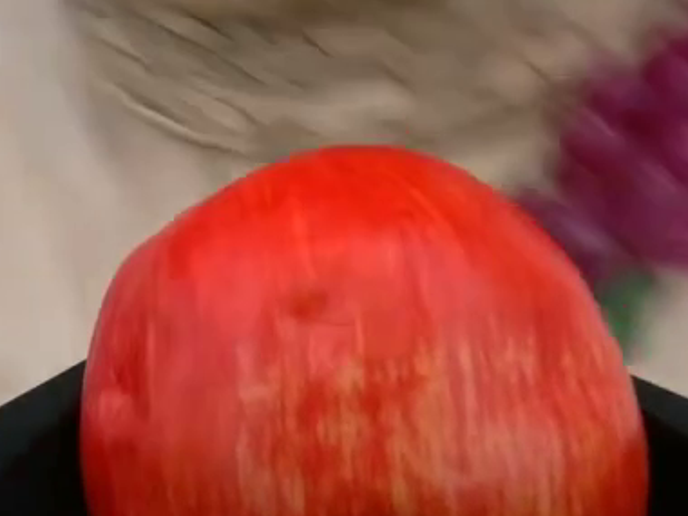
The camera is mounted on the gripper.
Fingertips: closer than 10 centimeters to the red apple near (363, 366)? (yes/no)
Yes.
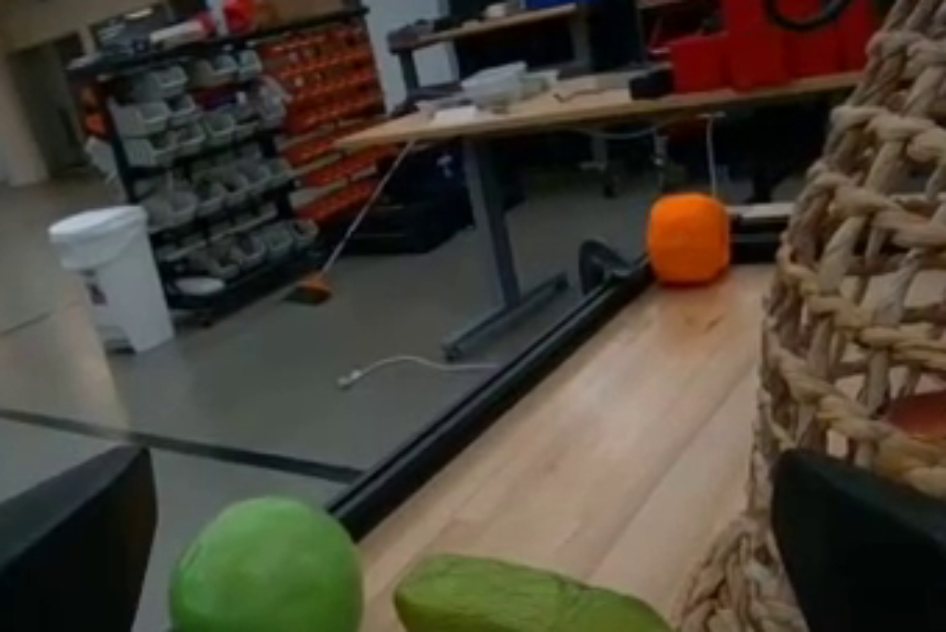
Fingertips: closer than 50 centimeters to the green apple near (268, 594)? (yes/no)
Yes.
